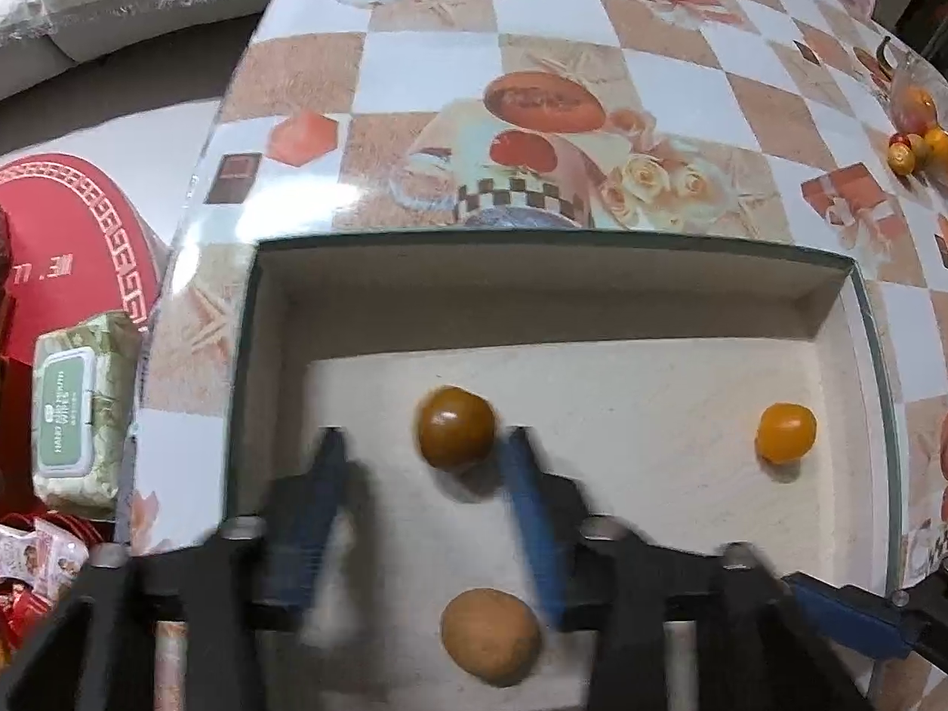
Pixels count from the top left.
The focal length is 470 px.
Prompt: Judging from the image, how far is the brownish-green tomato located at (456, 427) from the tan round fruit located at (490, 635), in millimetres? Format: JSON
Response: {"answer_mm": 54}

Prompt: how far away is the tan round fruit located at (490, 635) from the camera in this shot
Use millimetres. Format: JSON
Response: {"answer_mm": 93}

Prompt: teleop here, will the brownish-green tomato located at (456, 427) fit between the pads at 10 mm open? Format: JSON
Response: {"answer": false}

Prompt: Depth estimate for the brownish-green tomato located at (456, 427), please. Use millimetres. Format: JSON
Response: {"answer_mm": 112}

